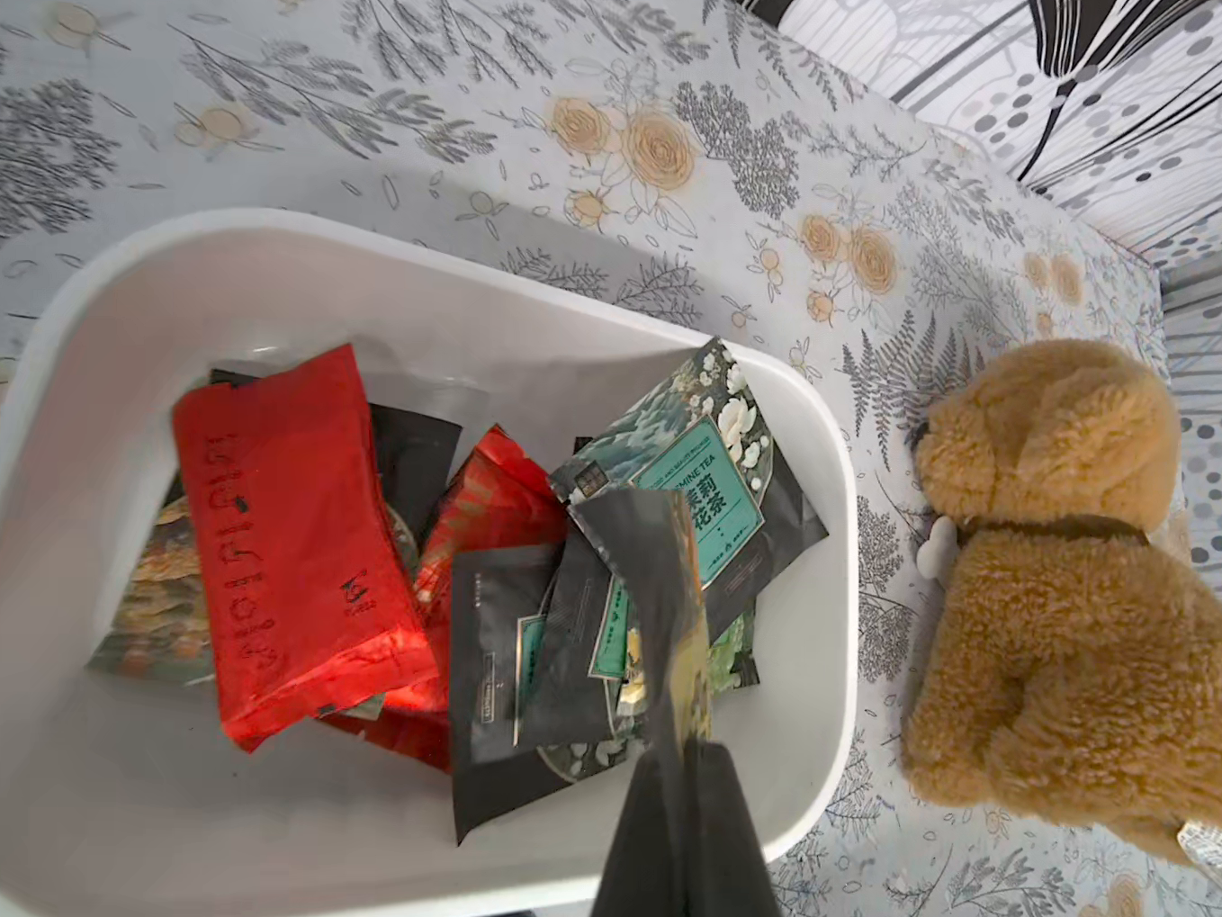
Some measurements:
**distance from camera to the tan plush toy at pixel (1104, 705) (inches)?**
~10.1 in

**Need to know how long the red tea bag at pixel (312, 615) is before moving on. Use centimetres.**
~9.5 cm

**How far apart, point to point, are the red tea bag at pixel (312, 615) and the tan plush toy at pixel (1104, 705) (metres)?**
~0.301 m

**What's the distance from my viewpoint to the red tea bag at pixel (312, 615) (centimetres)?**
~17.0 cm

